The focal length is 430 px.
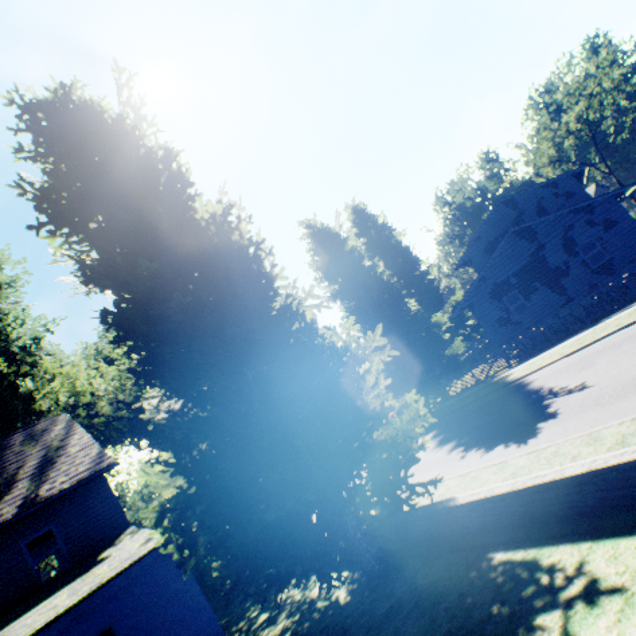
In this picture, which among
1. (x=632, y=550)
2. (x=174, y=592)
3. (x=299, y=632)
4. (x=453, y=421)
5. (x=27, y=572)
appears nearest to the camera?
(x=632, y=550)

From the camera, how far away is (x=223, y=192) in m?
12.2

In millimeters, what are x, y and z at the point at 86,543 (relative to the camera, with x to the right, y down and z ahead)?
(-8295, 8116, 15925)

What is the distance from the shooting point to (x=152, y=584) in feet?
39.5

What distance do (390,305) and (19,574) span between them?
23128 millimetres

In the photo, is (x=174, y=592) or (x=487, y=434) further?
(x=487, y=434)

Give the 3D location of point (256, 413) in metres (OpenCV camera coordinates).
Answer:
(-1.55, 2.40, 10.98)

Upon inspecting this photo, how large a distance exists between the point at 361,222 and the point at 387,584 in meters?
52.1

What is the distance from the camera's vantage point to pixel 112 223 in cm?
1122

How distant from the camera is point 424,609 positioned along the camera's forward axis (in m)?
7.50

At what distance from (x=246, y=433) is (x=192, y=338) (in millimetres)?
2601

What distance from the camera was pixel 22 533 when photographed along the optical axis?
15.3 metres

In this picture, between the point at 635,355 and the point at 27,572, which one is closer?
the point at 635,355

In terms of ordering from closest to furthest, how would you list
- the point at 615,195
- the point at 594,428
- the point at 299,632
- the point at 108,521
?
the point at 594,428, the point at 299,632, the point at 108,521, the point at 615,195

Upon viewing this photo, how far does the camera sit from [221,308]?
9.99 meters

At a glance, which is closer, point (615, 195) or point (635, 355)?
point (635, 355)

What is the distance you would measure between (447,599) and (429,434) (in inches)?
588

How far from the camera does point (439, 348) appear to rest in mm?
26456

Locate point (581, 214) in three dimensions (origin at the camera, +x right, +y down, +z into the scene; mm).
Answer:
(15198, -5975, 24147)

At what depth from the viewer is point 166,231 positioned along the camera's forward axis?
9864mm

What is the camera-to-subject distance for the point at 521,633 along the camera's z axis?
5.50 metres

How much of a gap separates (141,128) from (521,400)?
1633 cm

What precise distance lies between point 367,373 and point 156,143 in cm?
874
